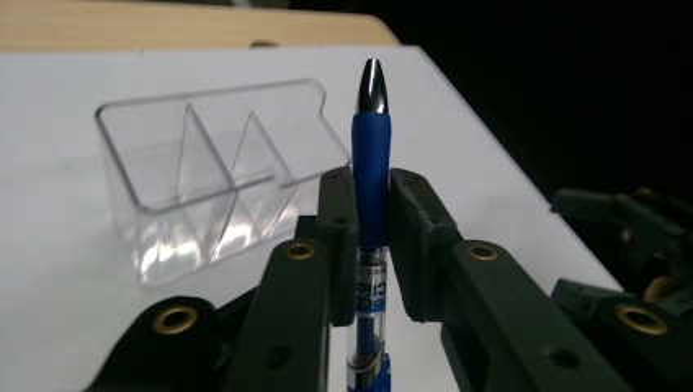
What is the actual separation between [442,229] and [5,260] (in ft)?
0.803

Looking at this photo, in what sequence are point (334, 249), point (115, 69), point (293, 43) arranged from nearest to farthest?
point (334, 249) < point (115, 69) < point (293, 43)

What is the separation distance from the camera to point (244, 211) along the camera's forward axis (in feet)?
0.641

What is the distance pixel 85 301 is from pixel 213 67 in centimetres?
23.2

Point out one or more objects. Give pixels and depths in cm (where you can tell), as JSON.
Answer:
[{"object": "blue pen", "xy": [371, 182], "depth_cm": 9.2}, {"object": "clear plastic organizer", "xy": [213, 187]}]

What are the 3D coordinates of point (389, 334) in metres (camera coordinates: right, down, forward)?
(0.033, 0.106, 0.272)

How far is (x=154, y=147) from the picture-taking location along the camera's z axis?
19.9 cm

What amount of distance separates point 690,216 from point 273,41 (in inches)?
17.04

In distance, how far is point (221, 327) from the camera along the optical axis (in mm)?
62

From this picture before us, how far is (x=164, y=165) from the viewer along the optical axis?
0.713 ft

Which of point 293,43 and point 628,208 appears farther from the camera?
point 293,43

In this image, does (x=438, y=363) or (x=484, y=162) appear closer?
(x=438, y=363)

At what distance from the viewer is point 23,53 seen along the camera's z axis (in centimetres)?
28.6

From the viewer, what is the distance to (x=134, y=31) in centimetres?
34.8

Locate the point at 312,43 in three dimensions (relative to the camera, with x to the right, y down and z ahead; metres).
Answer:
(-0.045, -0.203, 0.468)

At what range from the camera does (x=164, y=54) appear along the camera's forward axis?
323 mm

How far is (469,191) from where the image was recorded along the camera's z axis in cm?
41.2

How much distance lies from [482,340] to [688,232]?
0.922ft
